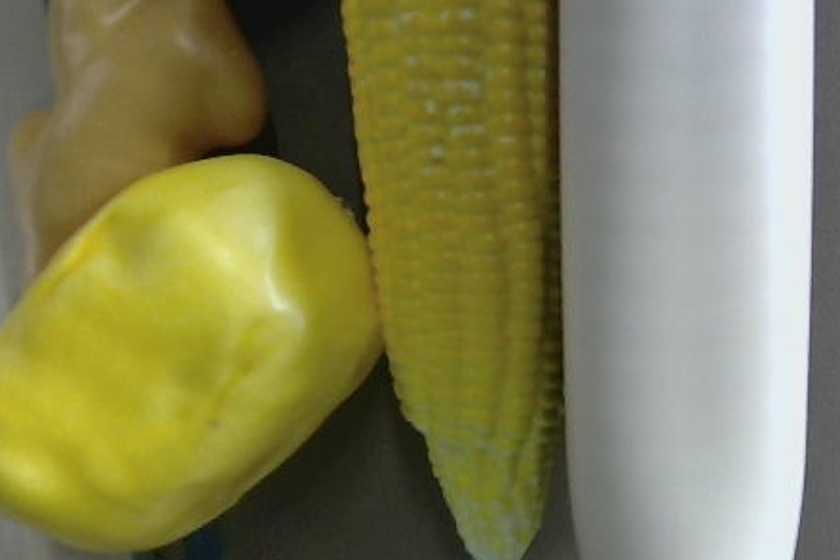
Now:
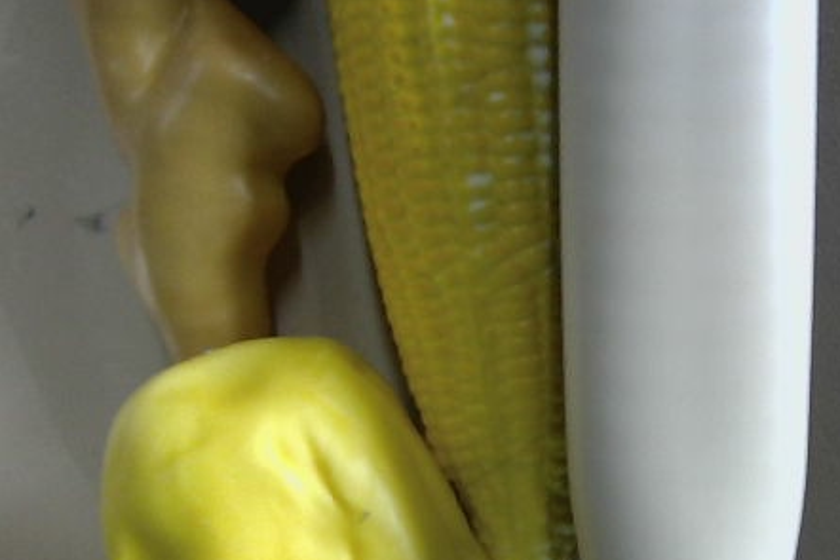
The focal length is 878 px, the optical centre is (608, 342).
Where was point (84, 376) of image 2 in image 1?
out of view
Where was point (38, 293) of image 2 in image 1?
out of view
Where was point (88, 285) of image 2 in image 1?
out of view
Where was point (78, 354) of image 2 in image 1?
out of view
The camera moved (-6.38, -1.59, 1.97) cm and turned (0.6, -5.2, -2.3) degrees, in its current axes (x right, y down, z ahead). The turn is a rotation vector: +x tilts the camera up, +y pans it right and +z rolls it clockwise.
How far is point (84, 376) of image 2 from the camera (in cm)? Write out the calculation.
Same point in image 1: out of view, so can't triangulate
Depth ≈ 21.7 cm
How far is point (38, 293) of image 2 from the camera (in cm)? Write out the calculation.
Same point in image 1: out of view, so can't triangulate
Depth ≈ 21.7 cm
